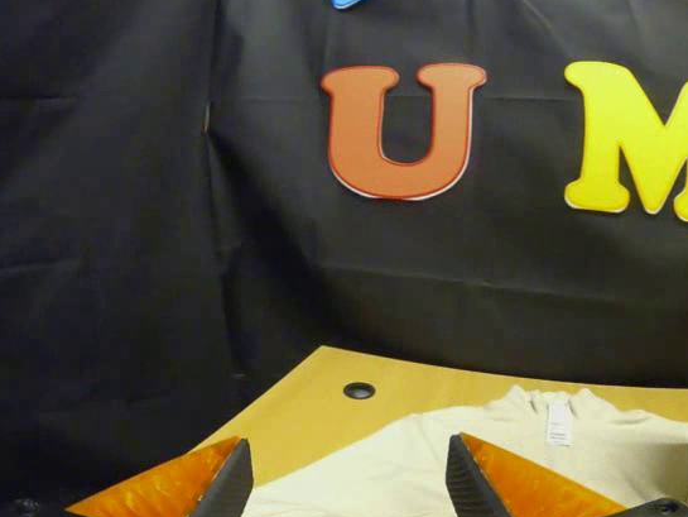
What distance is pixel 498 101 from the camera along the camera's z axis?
62.2cm

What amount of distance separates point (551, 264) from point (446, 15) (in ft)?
1.875

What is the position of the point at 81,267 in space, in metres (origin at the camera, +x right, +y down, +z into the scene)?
(-0.494, 0.013, 0.644)

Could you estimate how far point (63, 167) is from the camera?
1.944 feet

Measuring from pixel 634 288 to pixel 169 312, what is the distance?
35.43 inches

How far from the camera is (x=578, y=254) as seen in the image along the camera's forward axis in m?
0.606

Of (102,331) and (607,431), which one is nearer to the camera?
(607,431)

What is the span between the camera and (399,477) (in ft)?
1.203

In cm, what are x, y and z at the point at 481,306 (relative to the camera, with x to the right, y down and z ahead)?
(24.7, 9.7, 69.0)

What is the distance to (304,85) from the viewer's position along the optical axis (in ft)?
2.475

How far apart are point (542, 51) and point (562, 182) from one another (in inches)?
10.99

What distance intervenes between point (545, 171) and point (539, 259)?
17.3 cm

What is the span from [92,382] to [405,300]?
2.177 feet

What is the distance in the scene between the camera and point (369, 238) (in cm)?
74.5

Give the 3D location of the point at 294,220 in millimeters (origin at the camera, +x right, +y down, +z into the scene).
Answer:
(-97, -85, 790)

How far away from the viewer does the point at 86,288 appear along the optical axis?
65.5 cm

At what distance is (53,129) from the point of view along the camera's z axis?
1.841ft

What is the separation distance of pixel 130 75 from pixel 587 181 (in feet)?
2.870

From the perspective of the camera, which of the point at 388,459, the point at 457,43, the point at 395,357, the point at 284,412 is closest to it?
the point at 388,459

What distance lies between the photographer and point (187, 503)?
0.087 meters

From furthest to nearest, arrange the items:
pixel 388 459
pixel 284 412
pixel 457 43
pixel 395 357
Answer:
pixel 395 357
pixel 457 43
pixel 284 412
pixel 388 459

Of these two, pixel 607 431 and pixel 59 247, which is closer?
pixel 607 431
